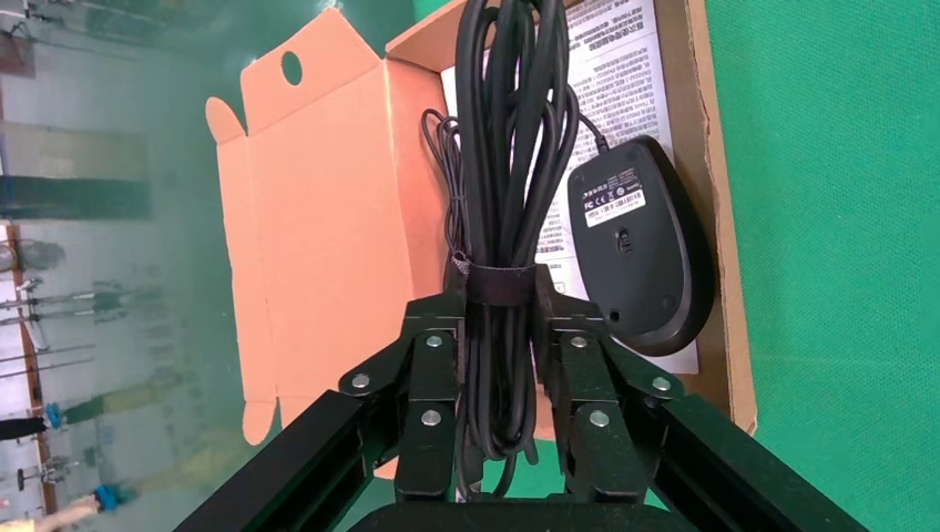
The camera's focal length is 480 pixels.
(1) Jaw opening for the mouse at (641, 245)?
Solution: around 61 millimetres
(2) Please tell me how long the mouse at (641, 245) is.
Solution: around 101 millimetres
(3) what is distance of the mouse at (641, 245) to the camera
Solution: around 228 millimetres
